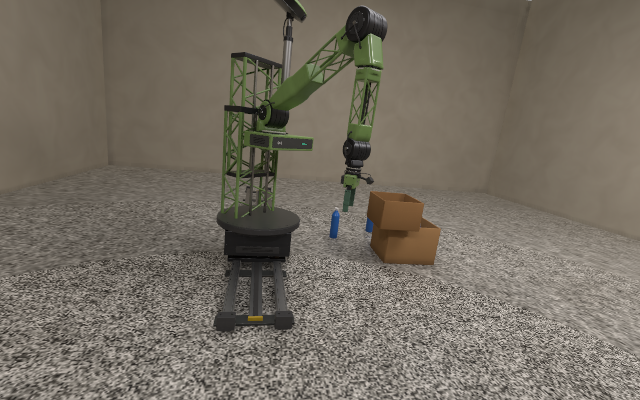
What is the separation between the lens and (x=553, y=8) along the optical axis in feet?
14.734

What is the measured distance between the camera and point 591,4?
3.967 m

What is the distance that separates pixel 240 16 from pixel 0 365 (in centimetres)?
448.3

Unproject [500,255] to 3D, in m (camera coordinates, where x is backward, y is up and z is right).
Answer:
(-2.386, -0.436, 1.419)

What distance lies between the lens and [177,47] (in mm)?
4158

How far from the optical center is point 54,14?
302.4 centimetres

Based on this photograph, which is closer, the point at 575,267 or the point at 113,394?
the point at 113,394

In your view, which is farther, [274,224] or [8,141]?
[8,141]

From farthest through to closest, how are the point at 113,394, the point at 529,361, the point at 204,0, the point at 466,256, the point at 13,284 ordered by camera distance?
the point at 204,0, the point at 466,256, the point at 13,284, the point at 529,361, the point at 113,394

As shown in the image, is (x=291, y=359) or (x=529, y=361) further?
(x=529, y=361)

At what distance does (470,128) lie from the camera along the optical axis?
207.15 inches

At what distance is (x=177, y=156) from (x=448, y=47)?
4.547 metres

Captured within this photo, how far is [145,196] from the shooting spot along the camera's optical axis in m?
2.939

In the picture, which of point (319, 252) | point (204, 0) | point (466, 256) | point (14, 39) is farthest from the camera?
point (204, 0)

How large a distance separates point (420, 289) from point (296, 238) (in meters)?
0.956

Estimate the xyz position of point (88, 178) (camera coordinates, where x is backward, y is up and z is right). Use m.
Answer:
(-3.406, 0.241, -2.598)

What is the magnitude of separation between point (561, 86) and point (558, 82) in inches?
3.50

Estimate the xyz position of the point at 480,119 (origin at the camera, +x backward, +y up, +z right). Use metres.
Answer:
(-5.256, 1.394, 2.779)

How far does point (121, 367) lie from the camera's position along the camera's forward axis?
3.175 feet

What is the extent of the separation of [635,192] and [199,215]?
181.51 inches

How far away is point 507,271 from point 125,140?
189.40 inches

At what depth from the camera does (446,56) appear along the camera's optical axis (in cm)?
488.2

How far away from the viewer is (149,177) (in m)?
3.806
